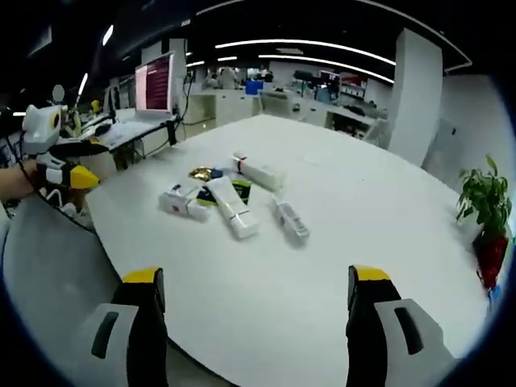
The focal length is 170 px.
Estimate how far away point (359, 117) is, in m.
2.026
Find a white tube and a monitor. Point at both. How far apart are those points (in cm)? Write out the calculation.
White tube: at (235, 211), depth ≈ 30.9 cm
Monitor: at (153, 76), depth ≈ 45.0 cm
Difference across the image ≈ 59.2 cm
Depth difference = 45.0 − 30.9 = 14.1 cm
Straight-line distance = √(difference across the image² + depth difference²) = √(59.2² + 14.1²) = 60.9 cm
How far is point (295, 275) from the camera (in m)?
0.243
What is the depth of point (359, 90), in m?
4.089
